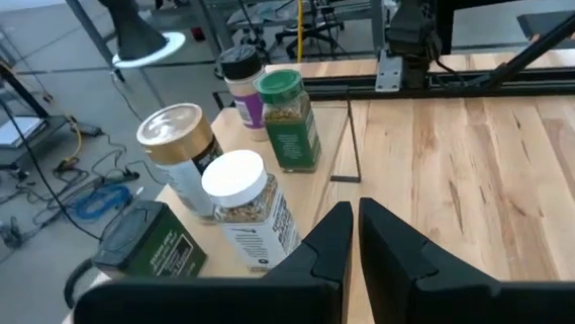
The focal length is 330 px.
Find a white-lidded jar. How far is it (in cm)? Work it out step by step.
Position in the image: (255, 218)
Opposite edges: (220, 223), (282, 195)
Size in pixels = sqrt((282 - 220)**2 + (223 - 195)**2) = 68 px
Real size ~ 5.0 cm
Depth = focal length * real size / size in pixels = 330 * 5.0 / 68 = 24.3 cm
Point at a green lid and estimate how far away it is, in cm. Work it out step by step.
Position in the image: (279, 85)
Opposite edges: (259, 93), (302, 79)
Size in pixels = sqrt((302 - 259)**2 + (93 - 79)**2) = 45 px
Real size ~ 4.2 cm
Depth = focal length * real size / size in pixels = 330 * 4.2 / 45 = 30.8 cm
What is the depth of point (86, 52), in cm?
357.8
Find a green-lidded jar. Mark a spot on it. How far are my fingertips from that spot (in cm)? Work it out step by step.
Where the fingertips would meet: pixel (356, 218), depth ~ 11.0 cm
Green-lidded jar: pixel (288, 115), depth ~ 31.6 cm
Ahead = object depth - fingertip depth = 31.6 - 11.0 = 20.6 cm
Right of the fingertips ~ -4.6 cm
Down from the fingertips ~ -6.3 cm
Total distance = sqrt(ahead**2 + right**2 + down**2) = sqrt(20.6**2 + (-4.6)**2 + (-6.3)**2) = 22.0 cm
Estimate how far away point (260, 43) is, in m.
3.063
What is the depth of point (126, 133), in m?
2.444
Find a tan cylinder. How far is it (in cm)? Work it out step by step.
Position in the image: (176, 137)
Opposite edges: (166, 179), (217, 143)
Size in pixels = sqrt((217 - 166)**2 + (179 - 143)**2) = 62 px
Real size ~ 5.4 cm
Depth = focal length * real size / size in pixels = 330 * 5.4 / 62 = 28.7 cm
